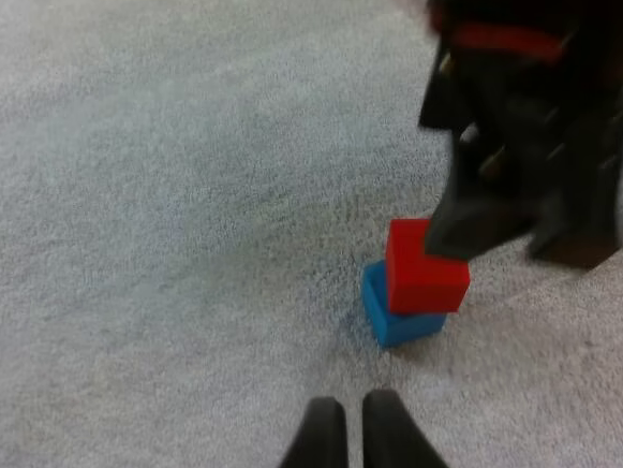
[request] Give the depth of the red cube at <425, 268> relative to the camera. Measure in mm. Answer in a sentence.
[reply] Relative to the camera, the red cube at <425, 268> sits at a depth of 309 millimeters.
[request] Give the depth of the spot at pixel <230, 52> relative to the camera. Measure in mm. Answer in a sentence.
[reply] Relative to the camera, the spot at pixel <230, 52> sits at a depth of 508 millimeters.
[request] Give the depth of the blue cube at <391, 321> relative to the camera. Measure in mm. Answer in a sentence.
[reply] Relative to the camera, the blue cube at <391, 321> sits at a depth of 343 millimeters.
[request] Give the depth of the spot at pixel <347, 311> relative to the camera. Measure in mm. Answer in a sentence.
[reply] Relative to the camera, the spot at pixel <347, 311> sits at a depth of 393 millimeters.
